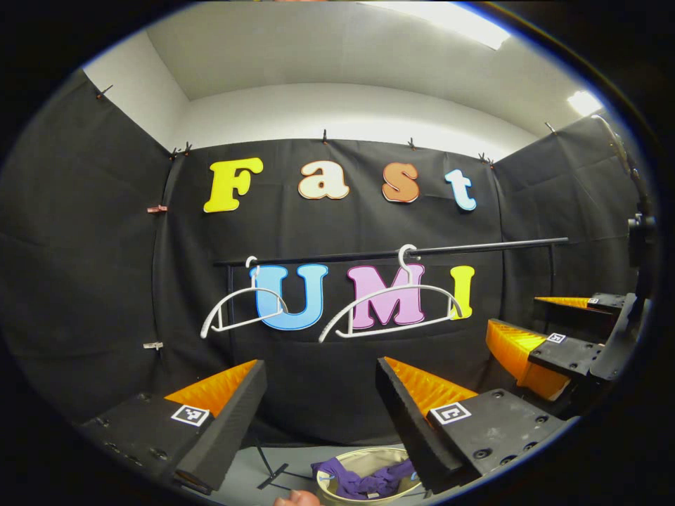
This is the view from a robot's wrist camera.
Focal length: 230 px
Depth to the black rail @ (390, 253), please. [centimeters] It's about 47.5 centimeters away.
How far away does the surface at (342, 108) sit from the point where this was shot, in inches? 50.3 inches.
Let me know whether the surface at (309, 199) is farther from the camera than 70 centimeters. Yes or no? Yes
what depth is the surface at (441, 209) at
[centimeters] Estimated at 106.6 centimeters.
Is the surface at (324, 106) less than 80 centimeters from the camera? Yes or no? No
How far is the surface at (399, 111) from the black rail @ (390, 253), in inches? Roughly 58.7 inches.
